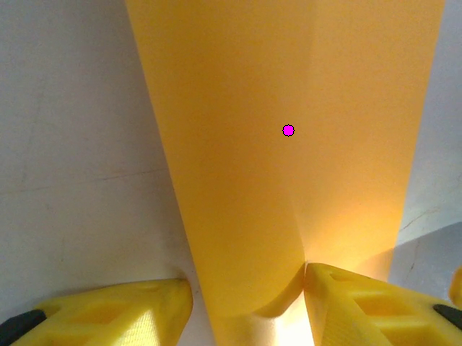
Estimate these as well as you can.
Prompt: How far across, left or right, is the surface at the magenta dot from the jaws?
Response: right by 14 mm

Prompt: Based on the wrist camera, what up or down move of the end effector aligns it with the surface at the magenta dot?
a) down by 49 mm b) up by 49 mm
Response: b) up by 49 mm

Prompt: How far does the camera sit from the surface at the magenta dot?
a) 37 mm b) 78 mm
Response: b) 78 mm

